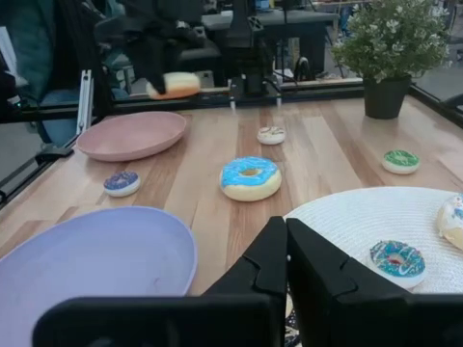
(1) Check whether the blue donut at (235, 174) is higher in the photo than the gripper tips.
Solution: Yes.
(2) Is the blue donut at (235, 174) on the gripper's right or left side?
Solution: left
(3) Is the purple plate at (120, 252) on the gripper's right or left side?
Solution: left
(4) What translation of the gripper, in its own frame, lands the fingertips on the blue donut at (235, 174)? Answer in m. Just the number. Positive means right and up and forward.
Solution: [-0.037, -0.086, 0.292]
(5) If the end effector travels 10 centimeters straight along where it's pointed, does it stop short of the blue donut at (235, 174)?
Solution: Yes.
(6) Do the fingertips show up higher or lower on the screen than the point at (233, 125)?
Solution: Lower.
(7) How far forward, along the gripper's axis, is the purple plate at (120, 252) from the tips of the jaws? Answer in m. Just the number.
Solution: 0.189
